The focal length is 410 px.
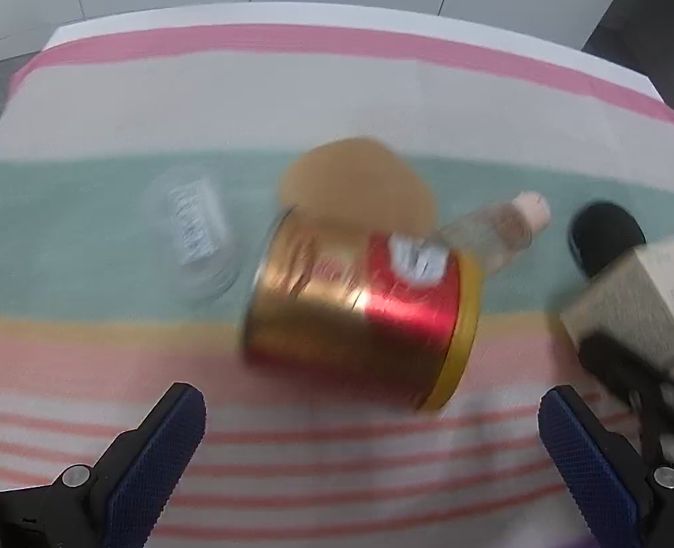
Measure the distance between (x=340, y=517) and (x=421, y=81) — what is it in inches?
9.06

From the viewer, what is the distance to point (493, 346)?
0.16 metres

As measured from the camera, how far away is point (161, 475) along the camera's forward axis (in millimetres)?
85

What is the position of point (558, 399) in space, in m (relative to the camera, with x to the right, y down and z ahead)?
(0.059, 0.034, 0.096)

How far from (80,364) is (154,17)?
0.774 ft

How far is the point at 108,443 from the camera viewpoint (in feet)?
0.43

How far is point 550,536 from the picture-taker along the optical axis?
0.13m

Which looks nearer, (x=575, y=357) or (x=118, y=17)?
(x=575, y=357)

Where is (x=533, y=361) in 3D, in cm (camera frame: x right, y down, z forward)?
(8.5, 3.8, 16.2)

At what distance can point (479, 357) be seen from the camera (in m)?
0.16

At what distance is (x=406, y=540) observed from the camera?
12.9cm

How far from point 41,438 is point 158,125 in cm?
15.8

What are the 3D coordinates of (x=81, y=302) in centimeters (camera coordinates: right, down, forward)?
(-10.8, 1.2, 15.0)

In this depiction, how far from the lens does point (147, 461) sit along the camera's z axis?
79 mm

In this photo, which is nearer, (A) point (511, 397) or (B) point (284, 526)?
(B) point (284, 526)

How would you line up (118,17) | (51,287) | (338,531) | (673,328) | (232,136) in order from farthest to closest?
1. (118,17)
2. (232,136)
3. (51,287)
4. (338,531)
5. (673,328)

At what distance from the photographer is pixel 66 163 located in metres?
0.17

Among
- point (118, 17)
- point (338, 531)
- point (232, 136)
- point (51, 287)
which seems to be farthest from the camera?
point (118, 17)

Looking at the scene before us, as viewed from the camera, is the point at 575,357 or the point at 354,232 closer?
the point at 354,232

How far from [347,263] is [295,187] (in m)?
0.07

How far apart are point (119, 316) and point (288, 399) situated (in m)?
0.08

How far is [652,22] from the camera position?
42.07 inches

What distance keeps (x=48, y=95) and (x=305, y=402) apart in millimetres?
236
